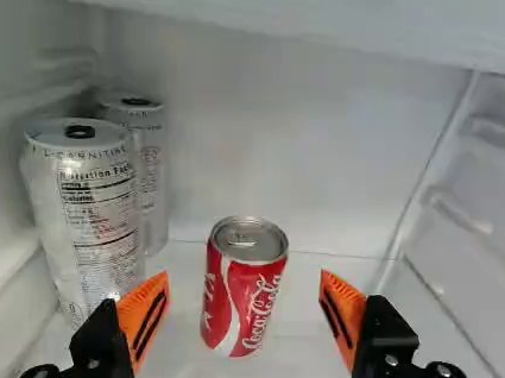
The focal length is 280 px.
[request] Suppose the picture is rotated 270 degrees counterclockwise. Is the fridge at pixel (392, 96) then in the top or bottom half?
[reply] bottom
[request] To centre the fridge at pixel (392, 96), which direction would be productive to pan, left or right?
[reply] right
